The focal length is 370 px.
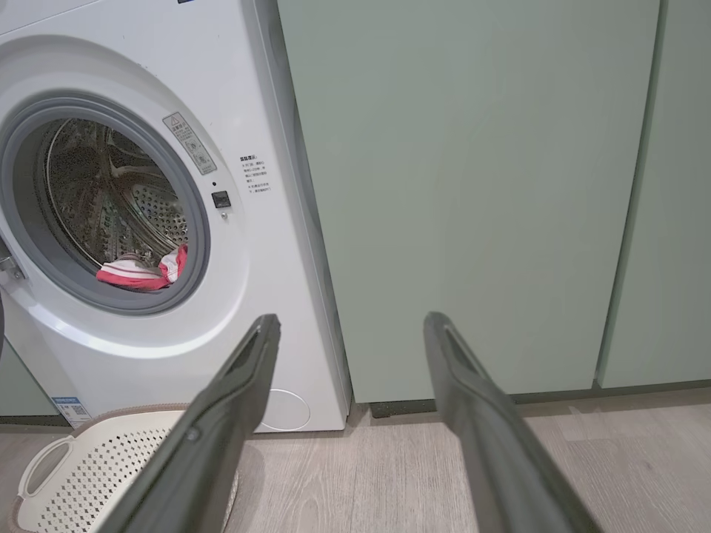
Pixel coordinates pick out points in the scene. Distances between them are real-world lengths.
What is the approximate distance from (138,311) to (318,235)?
0.36m

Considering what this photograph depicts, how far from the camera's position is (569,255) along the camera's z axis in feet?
1.75

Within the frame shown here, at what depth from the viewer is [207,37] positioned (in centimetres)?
43.4

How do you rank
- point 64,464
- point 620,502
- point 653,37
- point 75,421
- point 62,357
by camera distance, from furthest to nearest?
point 75,421, point 62,357, point 64,464, point 620,502, point 653,37

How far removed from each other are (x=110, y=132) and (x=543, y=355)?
30.94 inches

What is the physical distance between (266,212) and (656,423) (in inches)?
31.30

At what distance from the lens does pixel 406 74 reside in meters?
0.45

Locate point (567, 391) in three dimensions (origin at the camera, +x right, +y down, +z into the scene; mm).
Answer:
(384, 226, 637)

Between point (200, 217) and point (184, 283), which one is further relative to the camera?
point (184, 283)

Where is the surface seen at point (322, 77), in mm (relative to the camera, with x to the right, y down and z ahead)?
(-40, -228, 455)

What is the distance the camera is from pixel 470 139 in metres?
0.48

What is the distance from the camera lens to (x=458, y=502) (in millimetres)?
561

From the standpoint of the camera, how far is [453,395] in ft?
0.27

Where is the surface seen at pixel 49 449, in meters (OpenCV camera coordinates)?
(-0.515, 0.307, 0.559)

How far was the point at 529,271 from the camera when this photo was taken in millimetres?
547

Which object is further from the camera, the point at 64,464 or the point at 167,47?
the point at 64,464

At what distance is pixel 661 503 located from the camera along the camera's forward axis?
1.682 feet

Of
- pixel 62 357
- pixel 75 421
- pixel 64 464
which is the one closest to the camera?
pixel 64 464

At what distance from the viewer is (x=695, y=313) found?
56.1 centimetres

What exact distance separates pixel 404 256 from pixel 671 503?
0.56 metres

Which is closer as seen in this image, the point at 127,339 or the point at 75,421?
the point at 127,339

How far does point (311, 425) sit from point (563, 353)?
1.575ft

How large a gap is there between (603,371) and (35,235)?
100.2cm
